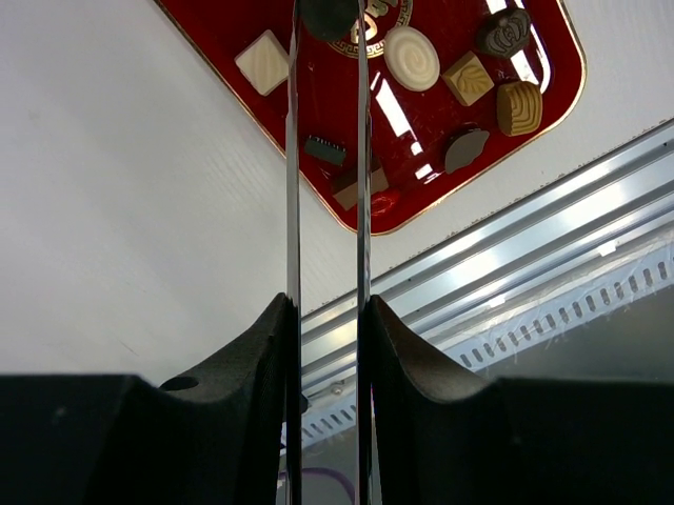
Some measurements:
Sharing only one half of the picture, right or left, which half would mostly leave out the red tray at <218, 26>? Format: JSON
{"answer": "right"}
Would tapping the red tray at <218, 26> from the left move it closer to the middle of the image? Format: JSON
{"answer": "yes"}
